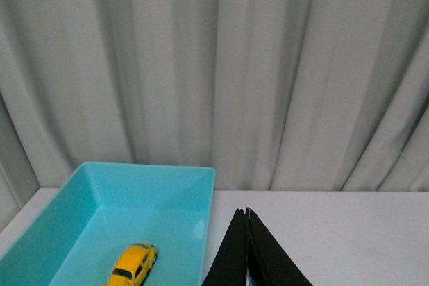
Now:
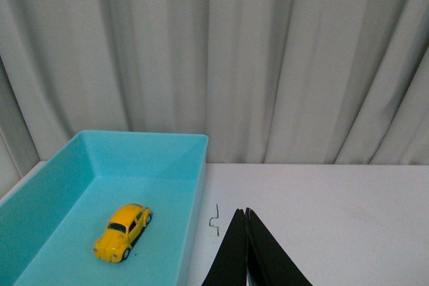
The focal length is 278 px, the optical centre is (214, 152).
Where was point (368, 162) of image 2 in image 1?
[377, 189]
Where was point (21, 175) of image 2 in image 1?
[21, 206]
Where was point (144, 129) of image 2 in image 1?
[148, 158]
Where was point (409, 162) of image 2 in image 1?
[419, 189]
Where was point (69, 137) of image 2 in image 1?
[70, 166]
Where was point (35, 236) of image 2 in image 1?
[36, 282]
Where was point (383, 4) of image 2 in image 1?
[398, 36]
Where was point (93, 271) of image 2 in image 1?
out of view
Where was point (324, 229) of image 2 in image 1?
[335, 267]
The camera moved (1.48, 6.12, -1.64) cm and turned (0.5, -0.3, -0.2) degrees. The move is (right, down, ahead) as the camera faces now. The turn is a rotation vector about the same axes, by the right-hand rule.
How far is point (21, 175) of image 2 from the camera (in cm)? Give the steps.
In image 1: (21, 206)
Lens distortion: small
Without the rotation = (21, 206) rotated by (-0.5, 0.3, 0.2) degrees = (23, 208)
Shift in y = 208 − 175 = 33 px
Pixels from centre = 208 − 152 = 56 px
Depth = (focal length × move down − pixels from centre × move ahead) / shift = (278 × 6.12 − 56 × (-1.64)) / 33 = (1701.36 − (-91.84)) / 33 = 1793.2 / 33 = 54.3 cm
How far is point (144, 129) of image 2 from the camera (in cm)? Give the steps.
In image 1: (148, 158)
Lens distortion: small
Without the rotation = (148, 158) rotated by (-0.5, 0.3, 0.2) degrees = (149, 160)
Shift in y = 160 − 129 = 31 px
Pixels from centre = 160 − 152 = 8 px
Depth = (focal length × move down − pixels from centre × move ahead) / shift = (278 × 6.12 − 8 × (-1.64)) / 31 = (1701.36 − (-13.12)) / 31 = 1714.48 / 31 = 55.3 cm
